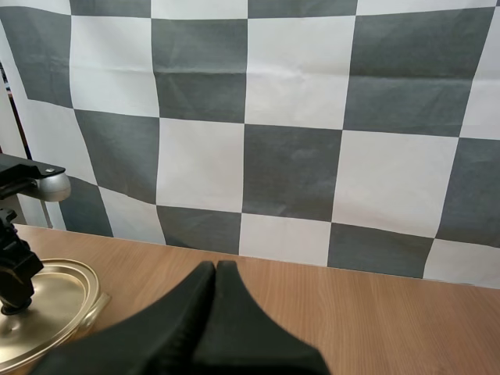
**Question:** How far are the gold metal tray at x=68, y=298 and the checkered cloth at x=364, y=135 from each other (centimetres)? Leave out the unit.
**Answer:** 45.5

